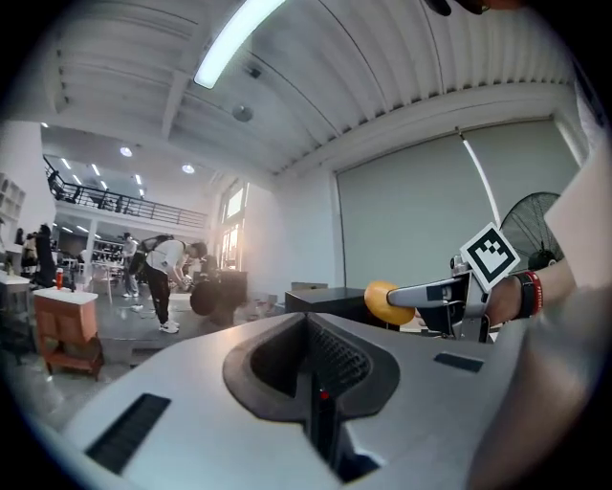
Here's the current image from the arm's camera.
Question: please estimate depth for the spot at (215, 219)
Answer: 7.039 m

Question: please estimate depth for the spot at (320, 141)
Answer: 2.007 m

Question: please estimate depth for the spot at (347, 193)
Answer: 2.050 m

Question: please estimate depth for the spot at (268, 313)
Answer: 1.843 m

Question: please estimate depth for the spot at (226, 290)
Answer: 2.143 m

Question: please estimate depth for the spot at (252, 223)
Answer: 3.344 m

